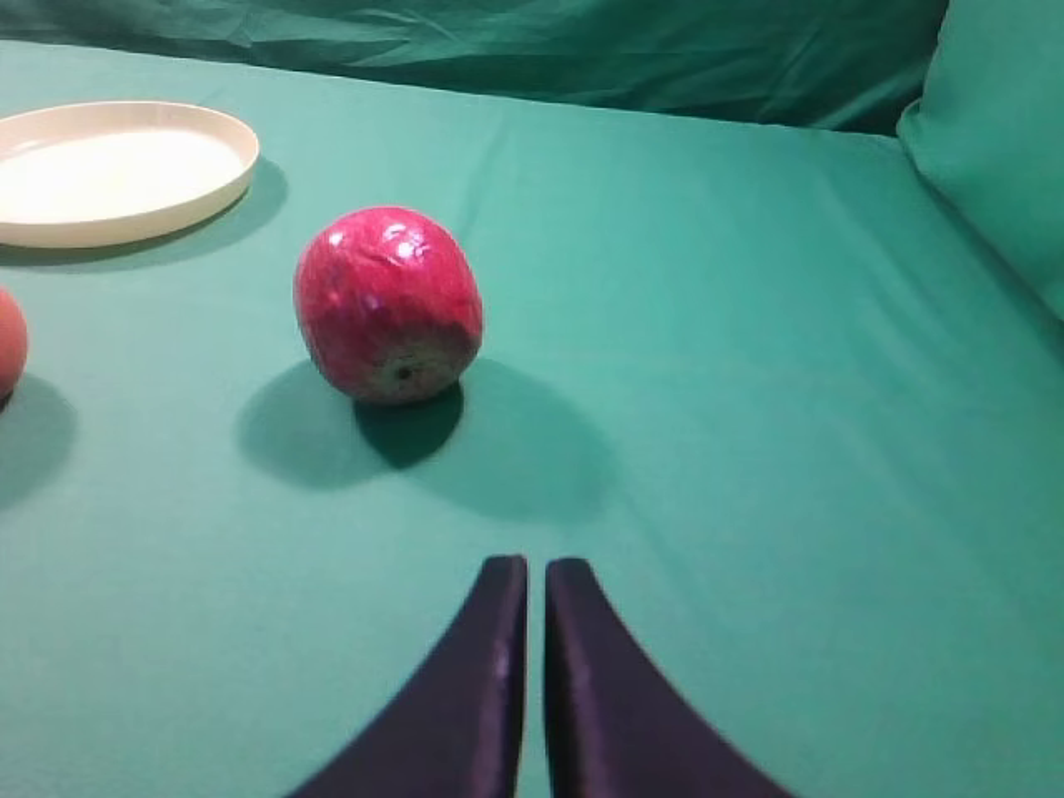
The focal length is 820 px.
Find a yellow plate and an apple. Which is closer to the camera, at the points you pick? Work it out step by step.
Yellow plate: pixel (122, 167), depth ~ 53.7 cm
Apple: pixel (391, 303), depth ~ 30.4 cm
Depths: 30.4 < 53.7
Closer: apple
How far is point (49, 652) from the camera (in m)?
0.259
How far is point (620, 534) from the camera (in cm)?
30.9
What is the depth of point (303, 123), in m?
0.622
